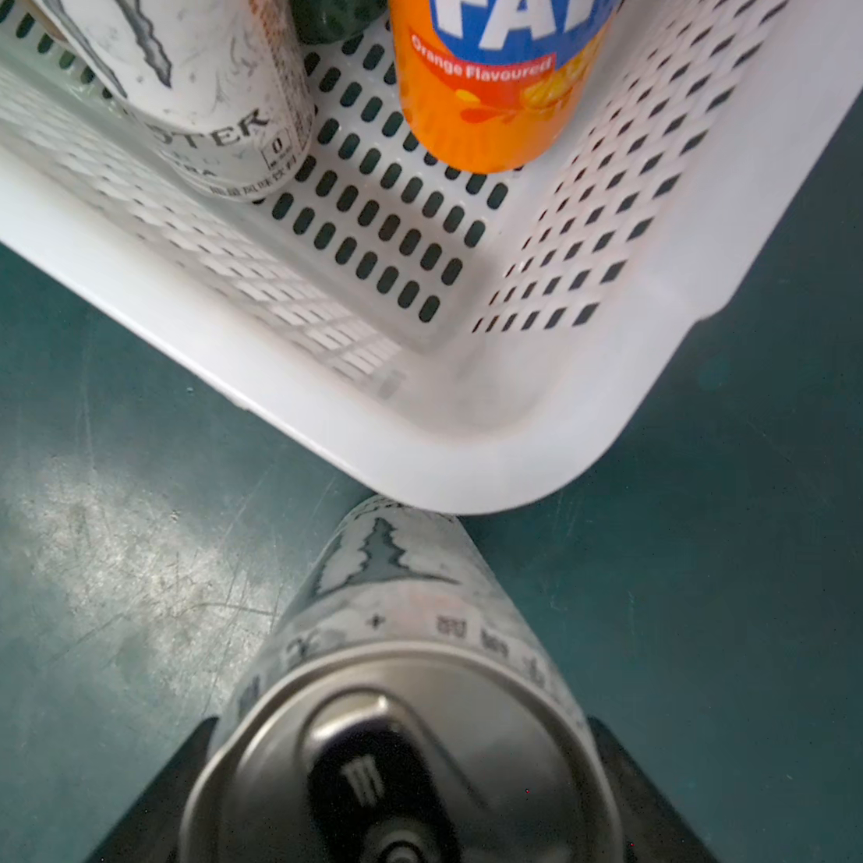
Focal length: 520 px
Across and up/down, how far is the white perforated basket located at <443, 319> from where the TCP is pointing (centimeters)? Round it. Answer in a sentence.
Pointing the fingers straight at the white perforated basket calls for a shift of 2 centimeters to the right and 4 centimeters up.
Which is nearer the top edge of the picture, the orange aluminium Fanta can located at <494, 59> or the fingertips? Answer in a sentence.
The orange aluminium Fanta can located at <494, 59> is nearer the top of the picture than the fingertips.
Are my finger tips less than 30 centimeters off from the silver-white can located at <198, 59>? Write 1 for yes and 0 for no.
1
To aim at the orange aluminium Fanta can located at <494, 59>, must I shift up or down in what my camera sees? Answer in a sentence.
In the wrist camera image, pointing straight at the orange aluminium Fanta can located at <494, 59> requires the gripper to move up.
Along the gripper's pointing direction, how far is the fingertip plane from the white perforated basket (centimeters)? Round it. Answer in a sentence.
The along-axis distance from the fingertips to the white perforated basket works out to 14 centimeters.
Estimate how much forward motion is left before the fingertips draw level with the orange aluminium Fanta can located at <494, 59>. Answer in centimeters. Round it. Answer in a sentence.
For the fingertips to be even with the orange aluminium Fanta can located at <494, 59>, the arm must advance 10 centimeters.
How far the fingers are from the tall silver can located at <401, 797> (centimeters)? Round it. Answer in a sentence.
From the end effector fingertips to the tall silver can located at <401, 797> it is 3 centimeters.
